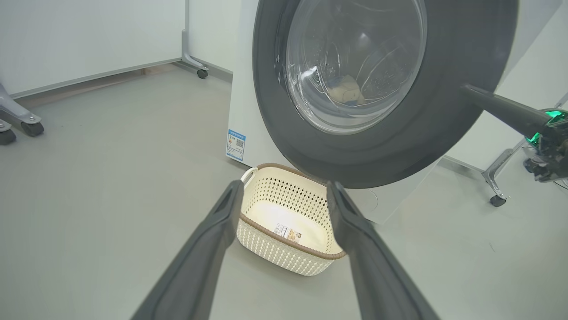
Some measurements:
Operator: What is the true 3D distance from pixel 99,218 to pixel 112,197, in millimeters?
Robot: Straight line: 67 millimeters.
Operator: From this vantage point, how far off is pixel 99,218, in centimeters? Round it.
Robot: Approximately 53 centimeters.
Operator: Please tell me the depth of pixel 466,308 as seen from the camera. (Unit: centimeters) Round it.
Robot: It's 57 centimeters away.
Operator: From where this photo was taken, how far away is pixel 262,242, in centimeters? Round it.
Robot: Pixel 262,242 sits about 47 centimeters away.
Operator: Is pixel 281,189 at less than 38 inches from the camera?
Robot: yes
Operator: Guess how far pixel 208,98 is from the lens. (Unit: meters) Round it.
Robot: It's roughly 1.18 meters from the lens.
